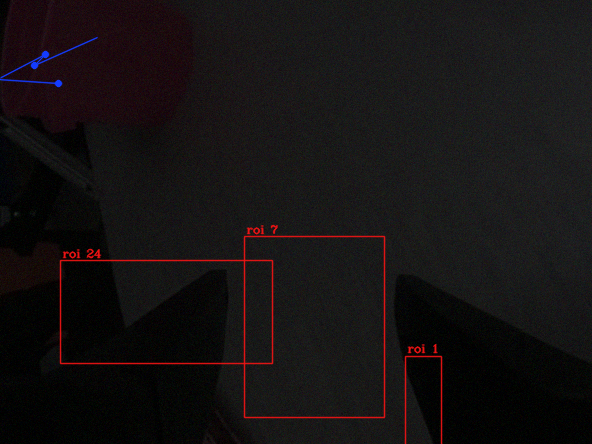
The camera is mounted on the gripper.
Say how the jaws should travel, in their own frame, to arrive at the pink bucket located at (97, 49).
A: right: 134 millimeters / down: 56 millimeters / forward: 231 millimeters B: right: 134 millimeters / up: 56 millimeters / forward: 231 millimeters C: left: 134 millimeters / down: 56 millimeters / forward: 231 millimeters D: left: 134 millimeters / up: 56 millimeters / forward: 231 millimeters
D
